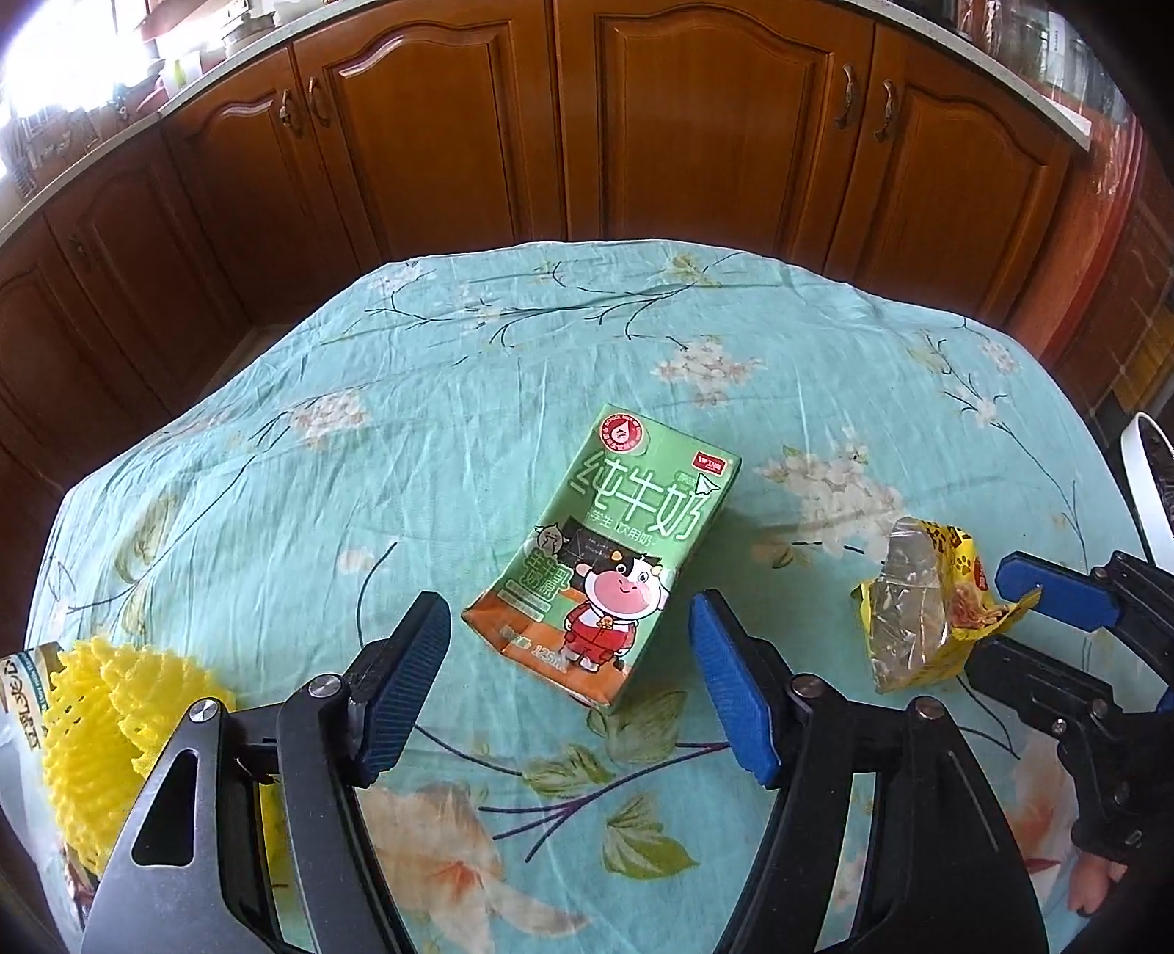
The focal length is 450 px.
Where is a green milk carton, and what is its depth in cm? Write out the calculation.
Position in the image: (577, 604)
Endpoints: (545, 510), (671, 586)
Span in the image = √((671 - 545)² + (586 - 510)²) = 147 px
True span ≈ 4.1 cm
Distance = focal length · true span / span in the image = 450 · 4.1 / 147 = 12.6 cm
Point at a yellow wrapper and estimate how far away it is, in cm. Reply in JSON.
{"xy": [927, 607], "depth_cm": 10.1}
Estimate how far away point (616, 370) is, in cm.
20.2
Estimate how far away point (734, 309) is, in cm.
31.4
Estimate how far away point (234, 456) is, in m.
0.187
